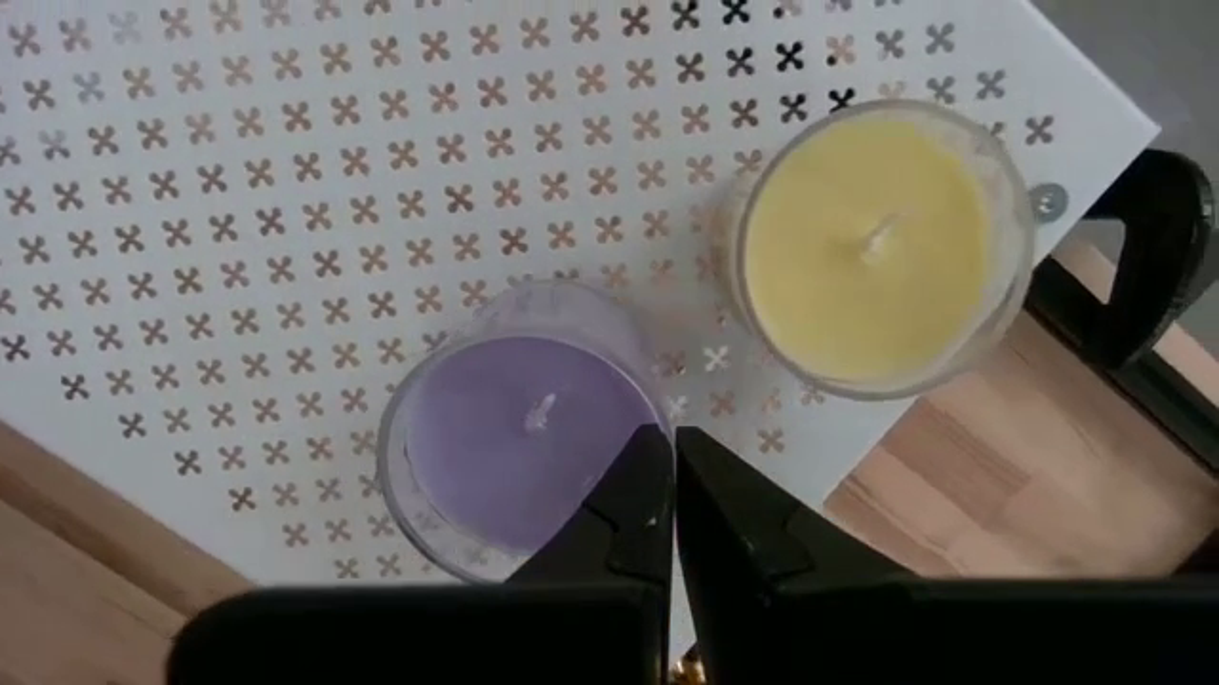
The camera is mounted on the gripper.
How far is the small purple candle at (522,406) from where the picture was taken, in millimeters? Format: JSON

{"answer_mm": 103}

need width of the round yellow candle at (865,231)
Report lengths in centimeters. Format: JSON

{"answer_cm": 4.3}

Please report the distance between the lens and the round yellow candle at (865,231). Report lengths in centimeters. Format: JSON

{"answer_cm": 10.4}

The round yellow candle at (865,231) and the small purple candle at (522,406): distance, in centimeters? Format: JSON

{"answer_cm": 6.5}

